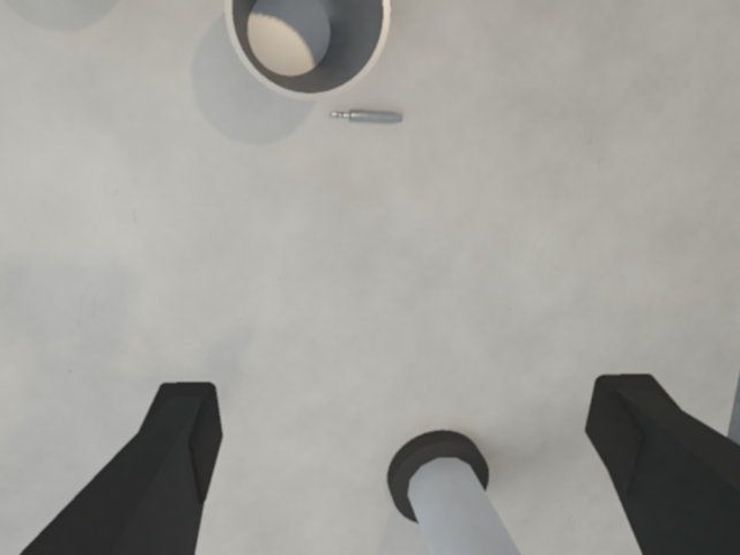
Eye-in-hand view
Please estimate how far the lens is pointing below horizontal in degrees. 67
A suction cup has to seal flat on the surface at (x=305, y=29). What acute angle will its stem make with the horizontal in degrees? 90
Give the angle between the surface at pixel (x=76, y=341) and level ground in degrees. 0
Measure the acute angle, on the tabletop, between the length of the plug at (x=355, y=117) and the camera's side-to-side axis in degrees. 5
